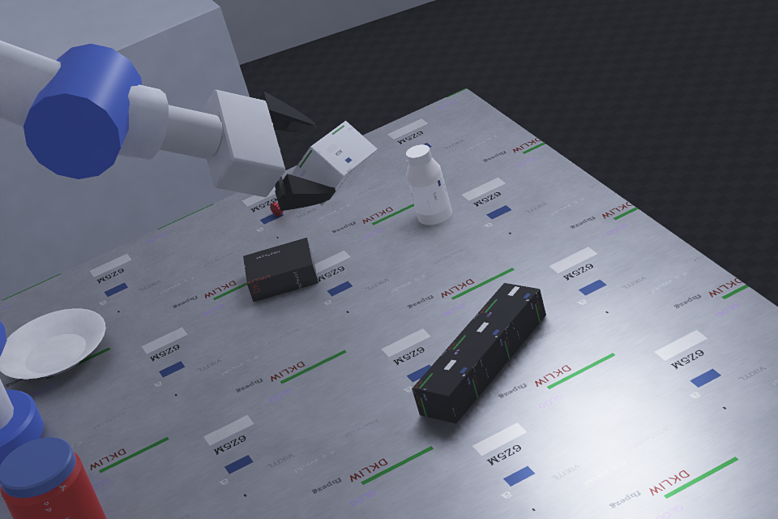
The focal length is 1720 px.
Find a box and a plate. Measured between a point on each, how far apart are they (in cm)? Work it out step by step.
Box: at (279, 269), depth ≈ 212.2 cm
Plate: at (52, 344), depth ≈ 215.6 cm
Offset across the image ≈ 30.3 cm
Depth offset = 215.6 − 212.2 = 3.4 cm
Total distance = √(offset across the image² + depth offset²) = √(30.3² + 3.4²) = 30.5 cm
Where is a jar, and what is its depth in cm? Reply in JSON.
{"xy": [48, 482], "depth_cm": 171.0}
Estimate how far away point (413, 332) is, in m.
1.991
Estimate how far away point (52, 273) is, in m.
3.562
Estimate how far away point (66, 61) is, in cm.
160.7
